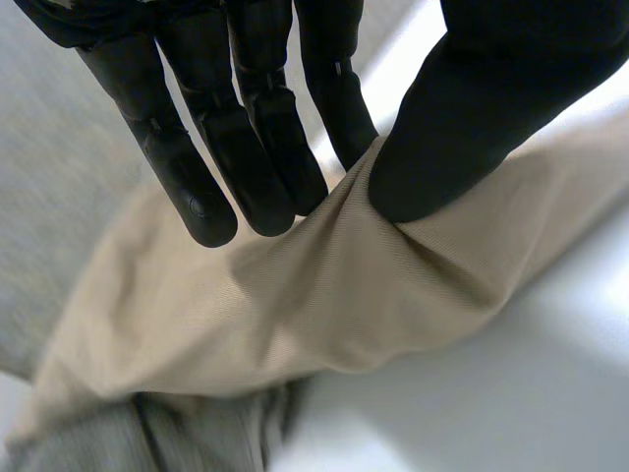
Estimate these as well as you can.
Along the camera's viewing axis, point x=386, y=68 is 530 mm out.
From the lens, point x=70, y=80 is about 451 mm away.
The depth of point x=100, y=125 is 469 mm.
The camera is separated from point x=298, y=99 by 562 mm.
